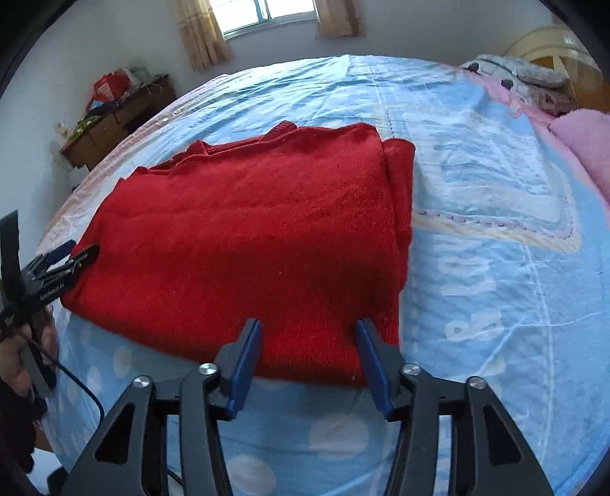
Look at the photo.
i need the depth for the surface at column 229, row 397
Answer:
The estimated depth of the surface at column 229, row 397 from the camera is 6.8 cm.
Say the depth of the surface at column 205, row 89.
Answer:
The surface at column 205, row 89 is at a depth of 76.7 cm.
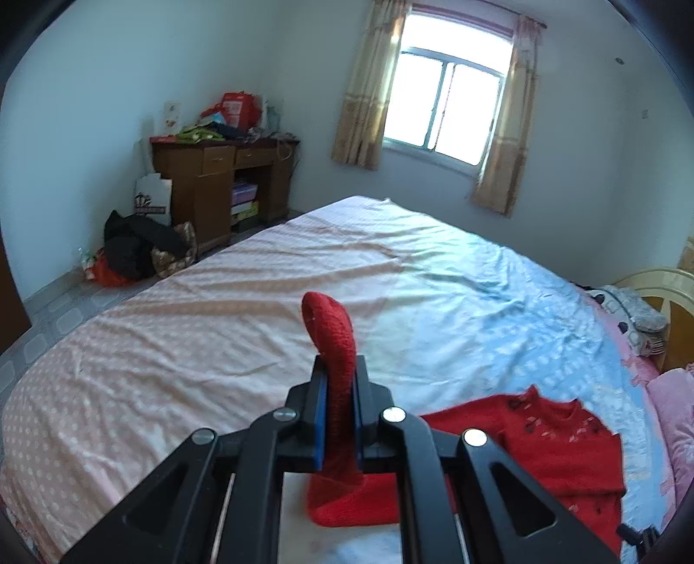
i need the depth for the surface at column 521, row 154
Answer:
The estimated depth of the surface at column 521, row 154 from the camera is 142.1 cm.
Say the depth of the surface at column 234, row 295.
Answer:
The surface at column 234, row 295 is at a depth of 41.7 cm.
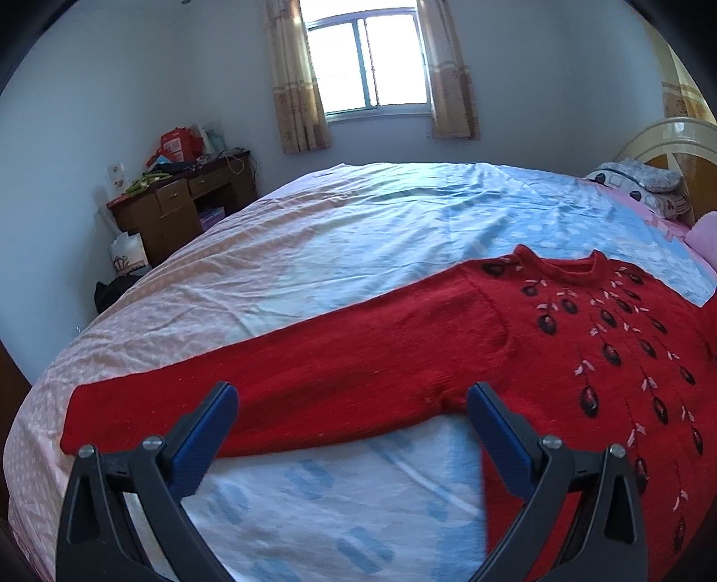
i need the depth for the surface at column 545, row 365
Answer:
The estimated depth of the surface at column 545, row 365 from the camera is 17.3 cm.
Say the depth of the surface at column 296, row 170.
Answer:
The surface at column 296, row 170 is at a depth of 207.2 cm.
